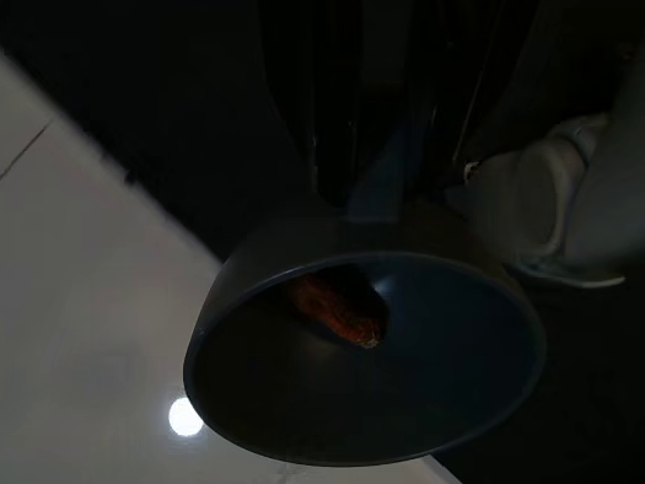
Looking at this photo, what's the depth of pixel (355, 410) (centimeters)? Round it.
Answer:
Roughly 18 cm from the viewpoint.
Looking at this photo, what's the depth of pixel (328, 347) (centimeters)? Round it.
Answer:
Roughly 19 cm from the viewpoint.
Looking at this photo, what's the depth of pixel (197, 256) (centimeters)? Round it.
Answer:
Roughly 62 cm from the viewpoint.
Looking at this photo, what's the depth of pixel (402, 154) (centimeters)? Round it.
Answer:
Roughly 8 cm from the viewpoint.
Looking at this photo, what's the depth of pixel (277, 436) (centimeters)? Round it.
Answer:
Roughly 17 cm from the viewpoint.
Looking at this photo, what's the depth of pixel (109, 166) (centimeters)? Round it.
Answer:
Roughly 63 cm from the viewpoint.
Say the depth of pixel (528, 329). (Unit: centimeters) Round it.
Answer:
I'd estimate 12 cm.
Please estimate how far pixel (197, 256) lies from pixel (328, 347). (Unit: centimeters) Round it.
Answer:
46 cm or so.
